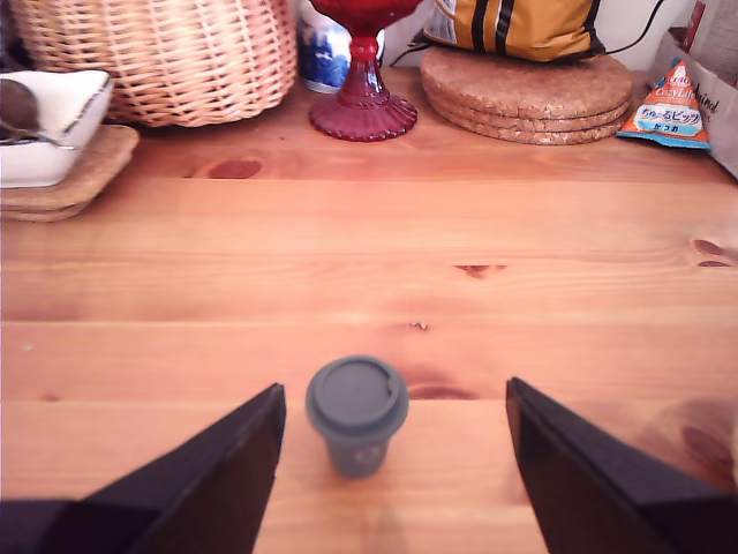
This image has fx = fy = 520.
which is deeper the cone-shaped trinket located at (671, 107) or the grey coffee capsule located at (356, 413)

cone-shaped trinket

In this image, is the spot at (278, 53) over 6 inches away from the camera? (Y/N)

Y

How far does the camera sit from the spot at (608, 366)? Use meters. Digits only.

0.244

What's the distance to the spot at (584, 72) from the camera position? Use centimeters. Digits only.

44.4

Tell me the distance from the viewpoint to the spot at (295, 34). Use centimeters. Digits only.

42.8

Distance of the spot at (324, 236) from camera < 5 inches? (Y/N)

N

